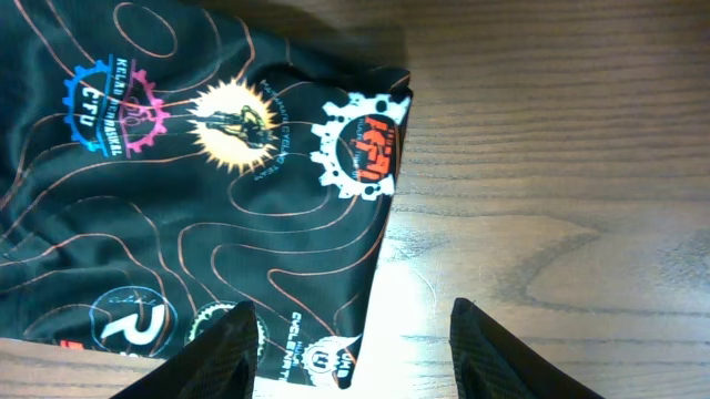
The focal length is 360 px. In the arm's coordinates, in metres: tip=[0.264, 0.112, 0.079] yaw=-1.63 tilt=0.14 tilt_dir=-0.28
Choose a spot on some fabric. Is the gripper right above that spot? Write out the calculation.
Fabric: pixel (201, 139)
Where the gripper would land: (347, 222)
Gap right in the image: about -0.066 m
Gap up in the image: about 0.038 m
Image right, in the arm's axes = (cos(yaw), sin(yaw)) = (cos(-1.63), sin(-1.63)) = (-0.059, -0.998)
Image up, in the arm's axes = (-sin(yaw), cos(yaw)) = (0.998, -0.059)
Move = gap right * image right + gap up * image up = -0.066 * (-0.059, -0.998) + 0.038 * (0.998, -0.059) = (0.042, 0.064) m
Target = tip + move = (0.264, 0.112) + (0.042, 0.064) = (0.306, 0.176) m
Distance to move = sqrt(0.042^2 + 0.064^2) = 0.077 m
Lined up (within 0.02 m)? 0.077 >= 0.02, so no
